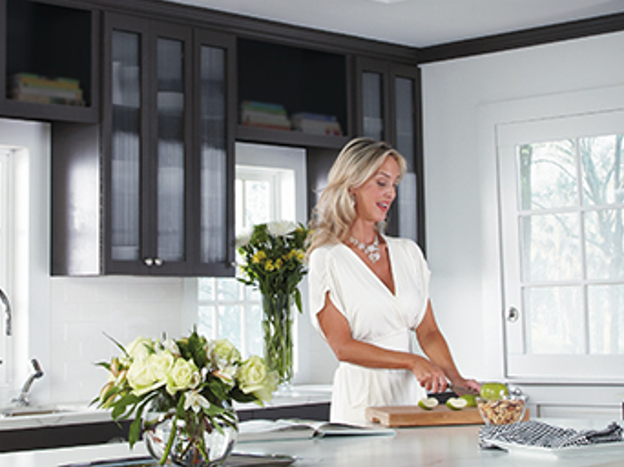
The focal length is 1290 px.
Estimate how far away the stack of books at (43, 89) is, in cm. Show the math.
Edges: (10, 87), (84, 94)
Real size: about 29.0 cm
Size in the image = sqrt((84 - 10)^2 + (94 - 87)^2) = 74 px
Distance from the camera = focal length * real size / size in the image = 1290 * 29.0 / 74 = 505.5 cm
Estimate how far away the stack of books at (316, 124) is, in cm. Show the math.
Edges: (291, 121), (341, 127)
Real size: about 24.1 cm
Size in the image = sqrt((341 - 291)^2 + (127 - 121)^2) = 50 px
Distance from the camera = focal length * real size / size in the image = 1290 * 24.1 / 50 = 621.8 cm
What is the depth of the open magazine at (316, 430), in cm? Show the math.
Edges: (237, 434), (393, 429)
Real size: about 36.9 cm
Size in the image = sqrt((393 - 237)^2 + (434 - 429)^2) = 156 px
Distance from the camera = focal length * real size / size in the image = 1290 * 36.9 / 156 = 305.1 cm
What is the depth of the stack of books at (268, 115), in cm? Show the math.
Edges: (239, 112), (289, 118)
Real size: about 22.9 cm
Size in the image = sqrt((289 - 239)^2 + (118 - 112)^2) = 50 px
Distance from the camera = focal length * real size / size in the image = 1290 * 22.9 / 50 = 590.8 cm
